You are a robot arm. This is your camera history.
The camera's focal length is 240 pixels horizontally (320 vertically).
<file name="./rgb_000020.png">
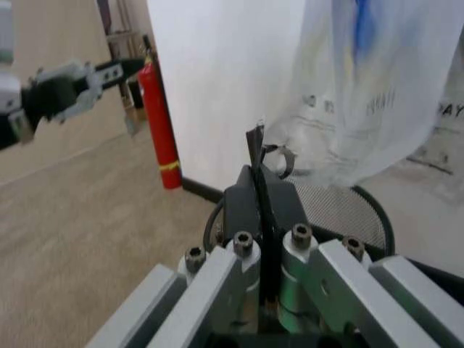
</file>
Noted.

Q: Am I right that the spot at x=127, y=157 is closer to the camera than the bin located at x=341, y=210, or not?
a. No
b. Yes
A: a. No
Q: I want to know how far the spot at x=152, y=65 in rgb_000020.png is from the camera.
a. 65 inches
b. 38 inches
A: b. 38 inches
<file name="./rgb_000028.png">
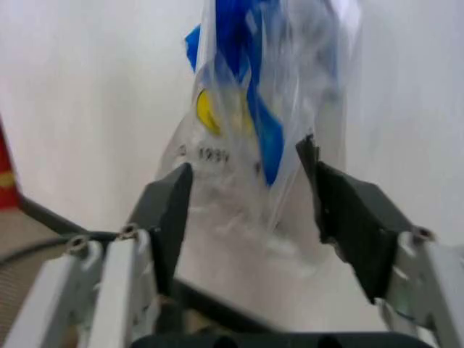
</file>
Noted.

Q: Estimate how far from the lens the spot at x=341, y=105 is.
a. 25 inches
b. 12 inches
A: b. 12 inches
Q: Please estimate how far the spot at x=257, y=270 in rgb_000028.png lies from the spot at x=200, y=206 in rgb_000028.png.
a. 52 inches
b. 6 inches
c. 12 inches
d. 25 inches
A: b. 6 inches
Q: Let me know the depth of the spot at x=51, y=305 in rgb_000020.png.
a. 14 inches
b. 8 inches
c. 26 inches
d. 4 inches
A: c. 26 inches
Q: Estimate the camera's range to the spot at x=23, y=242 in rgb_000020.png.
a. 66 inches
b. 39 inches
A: b. 39 inches
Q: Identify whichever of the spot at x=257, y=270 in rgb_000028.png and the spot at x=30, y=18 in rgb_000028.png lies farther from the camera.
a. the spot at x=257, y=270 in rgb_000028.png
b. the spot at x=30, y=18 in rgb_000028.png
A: b. the spot at x=30, y=18 in rgb_000028.png
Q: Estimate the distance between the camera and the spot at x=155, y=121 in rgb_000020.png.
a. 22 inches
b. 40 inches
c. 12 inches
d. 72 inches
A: b. 40 inches
